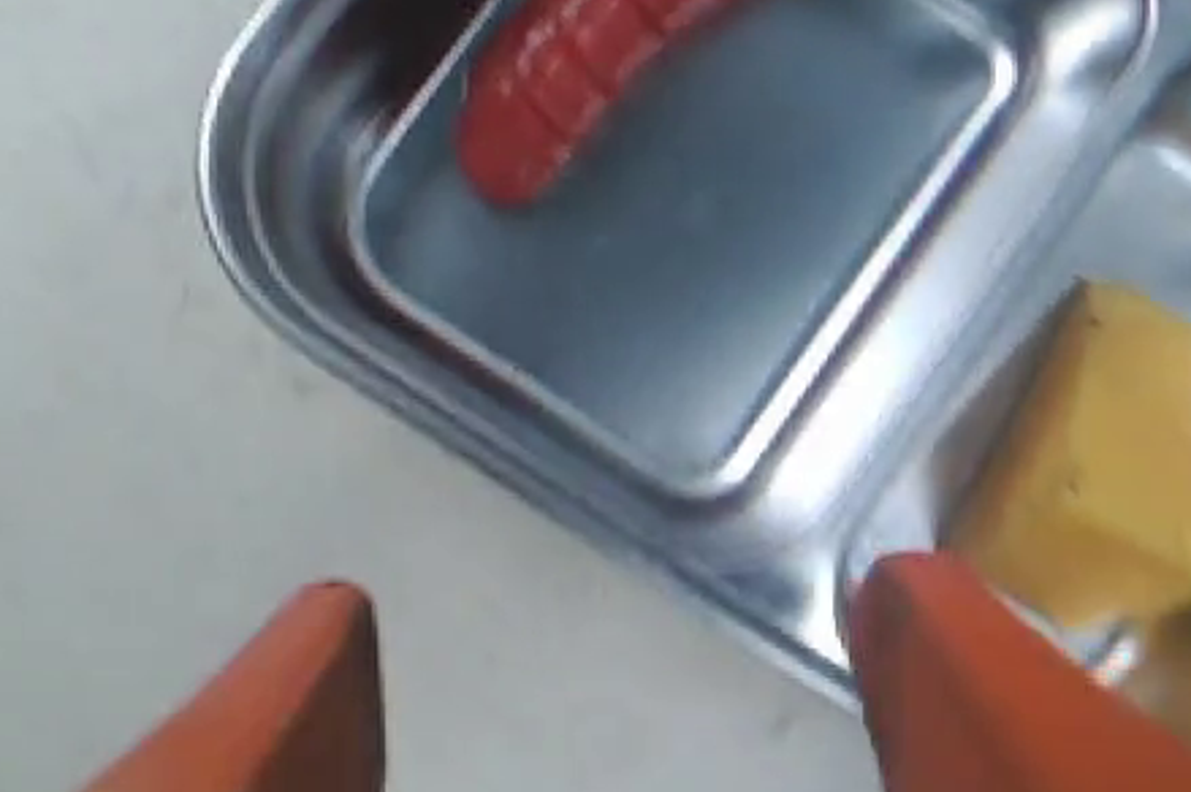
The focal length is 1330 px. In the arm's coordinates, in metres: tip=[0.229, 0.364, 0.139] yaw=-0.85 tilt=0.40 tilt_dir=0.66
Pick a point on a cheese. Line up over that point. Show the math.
Cheese: at (1102, 503)
Where the gripper would land: (606, 549)
Offset right in the picture ~ 0.086 m
Offset up in the picture ~ 0.007 m
Picture right, in the arm's axes = (cos(yaw), sin(yaw)) = (cos(-0.85), sin(-0.85)) = (0.660, -0.751)
Picture up, in the arm's axes = (-sin(yaw), cos(yaw)) = (0.751, 0.660)
Move = offset right * picture right + offset up * picture up = 0.086 * (0.660, -0.751) + 0.007 * (0.751, 0.660) = (0.062, -0.060) m
Goal = tip + move = (0.229, 0.364) + (0.062, -0.060) = (0.291, 0.304) m
Distance to move = sqrt(0.062**2 + (-0.060)**2) = 0.086 m
Already lined up (within 0.02 m)? 0.086 >= 0.02, so no
